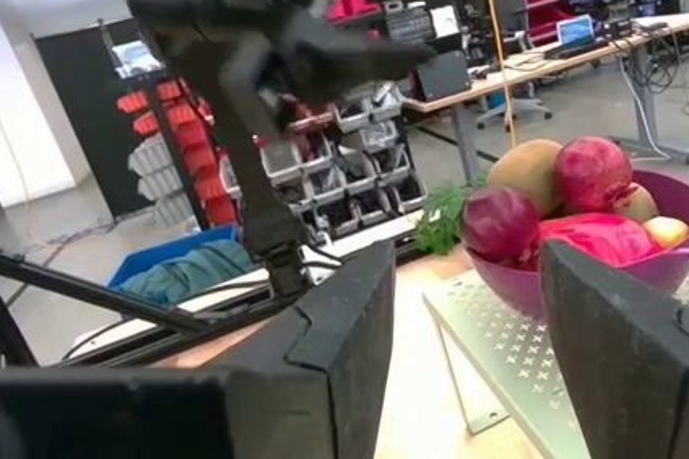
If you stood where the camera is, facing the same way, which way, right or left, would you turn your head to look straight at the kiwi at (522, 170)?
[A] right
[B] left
[A] right

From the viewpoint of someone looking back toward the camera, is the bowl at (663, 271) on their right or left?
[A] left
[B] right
[A] left

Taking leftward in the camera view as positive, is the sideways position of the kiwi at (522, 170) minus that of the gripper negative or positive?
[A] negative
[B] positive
[A] negative

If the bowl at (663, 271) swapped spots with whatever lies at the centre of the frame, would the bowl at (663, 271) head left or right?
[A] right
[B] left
[B] left

